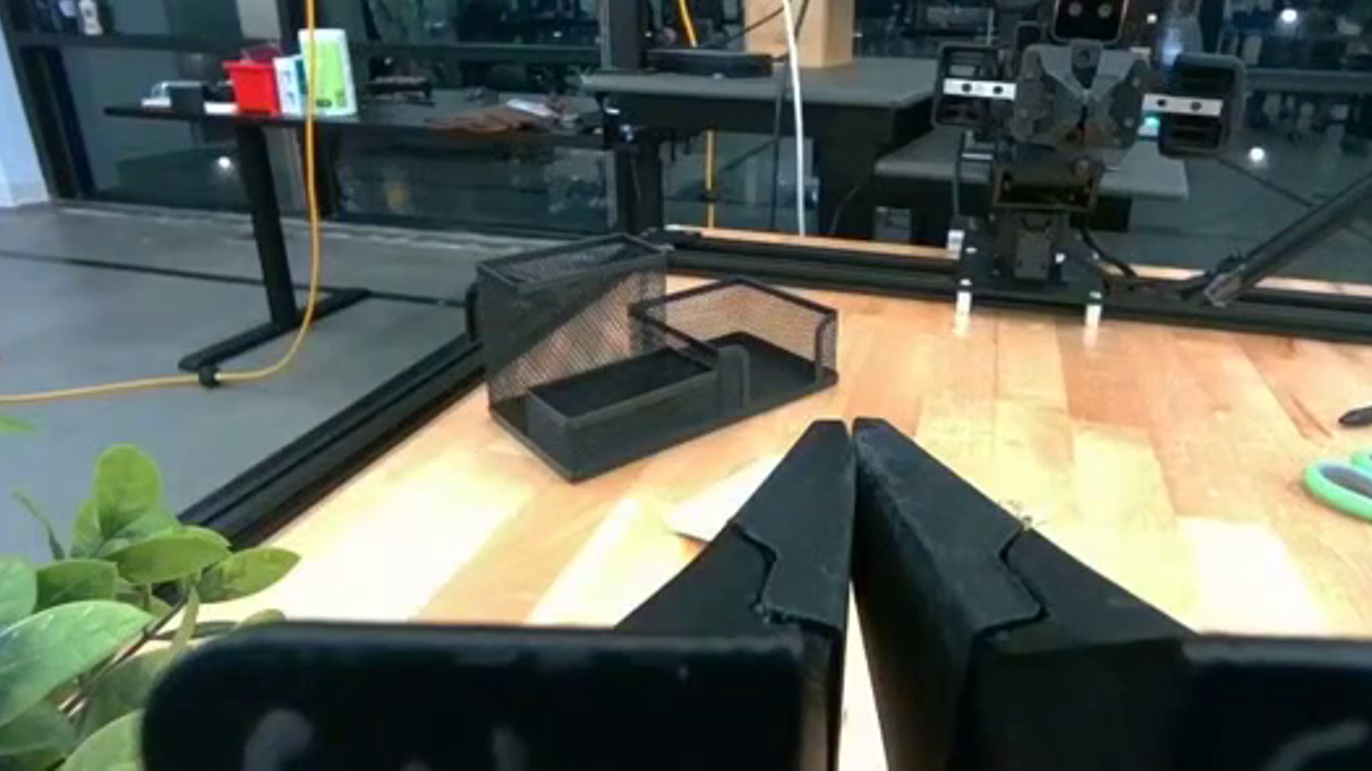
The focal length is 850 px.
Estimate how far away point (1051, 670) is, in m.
0.048
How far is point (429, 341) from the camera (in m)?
2.776
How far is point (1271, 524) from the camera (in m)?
0.432
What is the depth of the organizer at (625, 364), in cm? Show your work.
Physical span ≈ 21.4 cm
Edge pixels: (489, 384), (787, 294)
Apparent span = √((787 - 489)² + (384 - 294)²) = 311 px
Distance from the camera = focal length × physical span / apparent span = 850 × 21.4 / 311 = 58.5 cm
